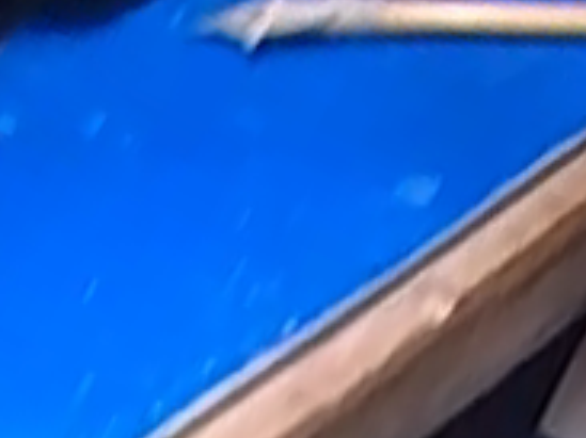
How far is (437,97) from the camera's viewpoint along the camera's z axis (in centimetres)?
42.0

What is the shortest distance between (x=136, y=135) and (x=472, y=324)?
7.8cm

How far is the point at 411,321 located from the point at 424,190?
0.03 meters

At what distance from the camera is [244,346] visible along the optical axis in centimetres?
39.7

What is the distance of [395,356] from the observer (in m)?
0.39

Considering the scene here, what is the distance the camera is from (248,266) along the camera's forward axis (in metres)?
0.40

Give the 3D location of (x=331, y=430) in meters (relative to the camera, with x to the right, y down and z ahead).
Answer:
(0.007, 0.040, 0.391)

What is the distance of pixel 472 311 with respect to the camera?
0.40 metres

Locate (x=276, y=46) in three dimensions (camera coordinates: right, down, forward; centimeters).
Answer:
(-0.3, -3.6, 42.9)

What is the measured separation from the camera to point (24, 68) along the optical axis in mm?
440

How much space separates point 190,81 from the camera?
432 millimetres

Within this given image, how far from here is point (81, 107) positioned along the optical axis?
428 millimetres

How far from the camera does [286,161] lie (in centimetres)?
41.1

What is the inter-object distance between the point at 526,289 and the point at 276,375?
0.199 feet

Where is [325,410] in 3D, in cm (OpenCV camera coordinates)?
(0.6, 3.5, 38.3)
